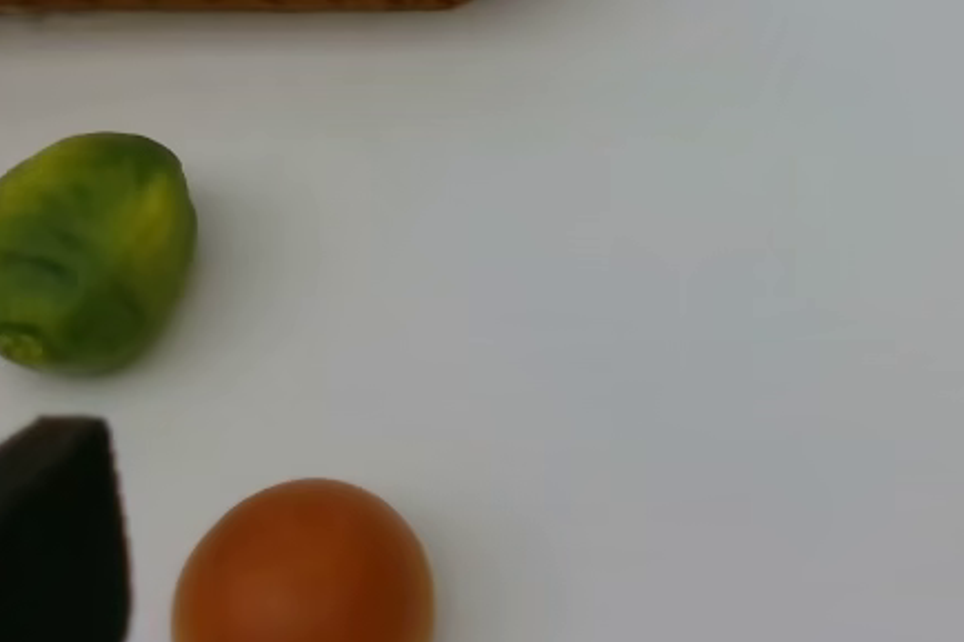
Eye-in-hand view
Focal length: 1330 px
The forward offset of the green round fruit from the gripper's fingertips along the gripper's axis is 25.4 centimeters.
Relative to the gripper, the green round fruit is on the left.
